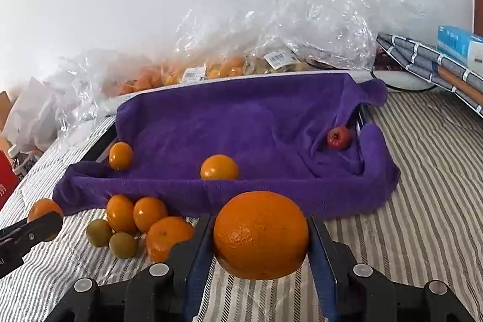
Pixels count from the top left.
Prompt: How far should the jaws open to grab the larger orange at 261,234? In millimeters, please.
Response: 39 millimeters.

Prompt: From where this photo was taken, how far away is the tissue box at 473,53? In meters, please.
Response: 0.262 meters.

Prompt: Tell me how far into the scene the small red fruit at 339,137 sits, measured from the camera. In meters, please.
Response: 0.239 meters.

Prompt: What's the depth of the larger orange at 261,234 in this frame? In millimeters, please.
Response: 96 millimeters.

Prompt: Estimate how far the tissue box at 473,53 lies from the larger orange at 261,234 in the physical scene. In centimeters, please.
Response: 39.5 centimeters.

